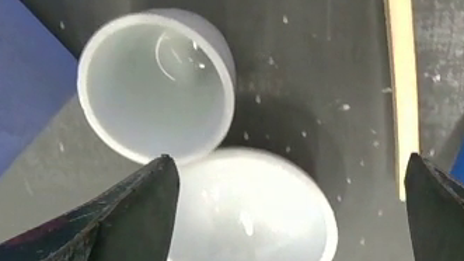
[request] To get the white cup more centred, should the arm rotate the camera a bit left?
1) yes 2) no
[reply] 1
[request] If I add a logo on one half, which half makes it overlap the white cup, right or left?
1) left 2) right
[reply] 1
